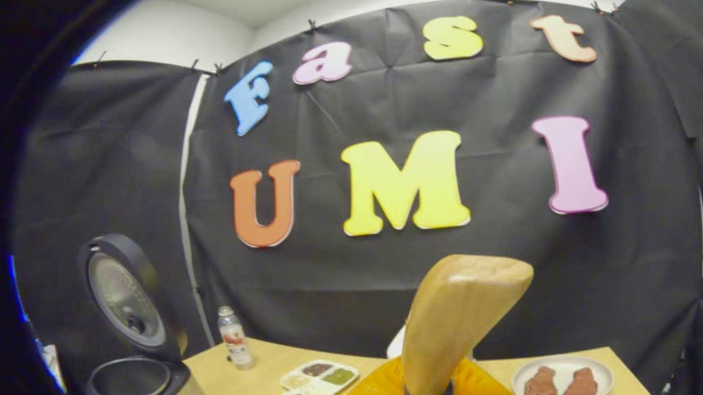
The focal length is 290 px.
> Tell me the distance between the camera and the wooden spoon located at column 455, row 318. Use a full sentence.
In this image, the depth of the wooden spoon located at column 455, row 318 is roughly 75 mm.
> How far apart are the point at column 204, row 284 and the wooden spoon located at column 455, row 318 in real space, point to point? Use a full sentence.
The real-world distance between the point at column 204, row 284 and the wooden spoon located at column 455, row 318 is approximately 1157 mm.
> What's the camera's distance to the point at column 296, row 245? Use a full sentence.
Along the camera's viewing axis, the point at column 296, row 245 is 839 mm out.
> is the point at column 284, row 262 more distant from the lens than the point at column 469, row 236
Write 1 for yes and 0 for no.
1
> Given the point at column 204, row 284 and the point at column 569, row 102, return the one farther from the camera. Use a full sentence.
Of the point at column 204, row 284 and the point at column 569, row 102, the more distant from the viewpoint is the point at column 204, row 284.
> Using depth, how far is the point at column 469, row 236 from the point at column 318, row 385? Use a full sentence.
A straight line from the point at column 469, row 236 to the point at column 318, row 385 would be 543 mm long.
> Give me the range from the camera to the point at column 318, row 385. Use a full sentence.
The range from the camera to the point at column 318, row 385 is 463 mm.
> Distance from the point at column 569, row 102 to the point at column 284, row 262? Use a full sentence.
Going straight from the point at column 284, row 262 to the point at column 569, row 102 covers 1020 mm.
